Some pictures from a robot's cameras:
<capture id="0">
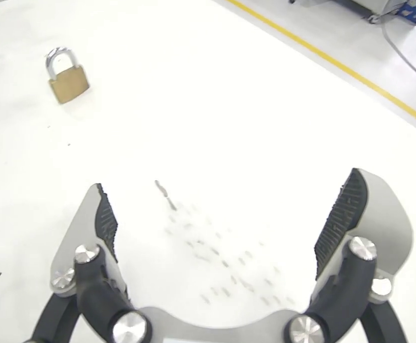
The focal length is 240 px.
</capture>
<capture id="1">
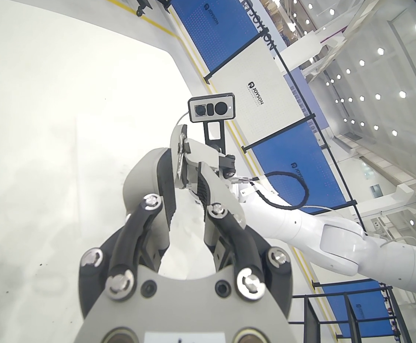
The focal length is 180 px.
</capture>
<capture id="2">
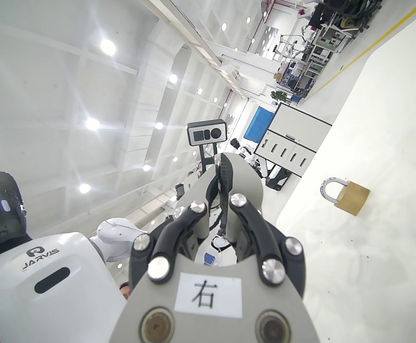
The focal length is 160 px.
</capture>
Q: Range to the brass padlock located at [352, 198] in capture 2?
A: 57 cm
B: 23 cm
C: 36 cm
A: B
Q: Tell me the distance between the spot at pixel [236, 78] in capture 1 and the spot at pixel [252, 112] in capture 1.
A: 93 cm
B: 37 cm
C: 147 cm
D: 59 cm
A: D
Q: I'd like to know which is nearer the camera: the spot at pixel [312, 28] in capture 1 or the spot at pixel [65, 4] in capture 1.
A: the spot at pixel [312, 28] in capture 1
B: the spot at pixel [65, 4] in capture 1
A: B
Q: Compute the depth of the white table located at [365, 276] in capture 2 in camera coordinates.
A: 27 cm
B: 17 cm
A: B
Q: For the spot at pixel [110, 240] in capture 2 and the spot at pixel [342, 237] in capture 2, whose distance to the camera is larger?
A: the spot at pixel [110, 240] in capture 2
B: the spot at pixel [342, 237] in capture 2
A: A
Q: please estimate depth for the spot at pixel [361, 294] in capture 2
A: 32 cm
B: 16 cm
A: B
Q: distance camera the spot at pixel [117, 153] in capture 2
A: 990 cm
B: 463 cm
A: B
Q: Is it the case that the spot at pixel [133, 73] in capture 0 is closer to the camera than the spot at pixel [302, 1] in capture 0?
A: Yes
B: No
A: A
